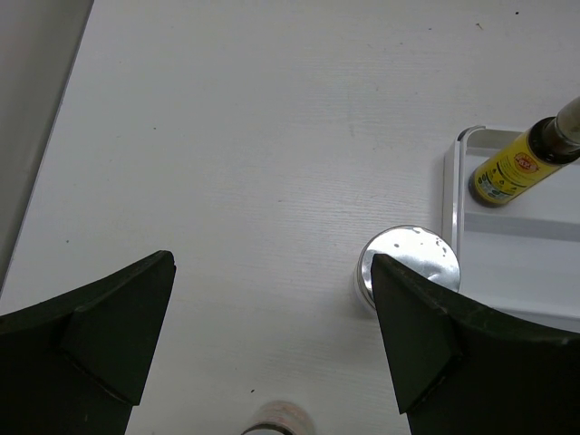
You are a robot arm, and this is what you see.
**Compute the lateral displacement of the slim brown bottle at (548,147) from the center of the fingertips.**
right 18.6 cm

**Measure how far the tray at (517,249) is from the gripper's fingertips.**
roughly 29.2 cm

**From the tips of the fingers, how far forward along the approach axis is the slim brown bottle at (548,147)?**
roughly 11.1 cm

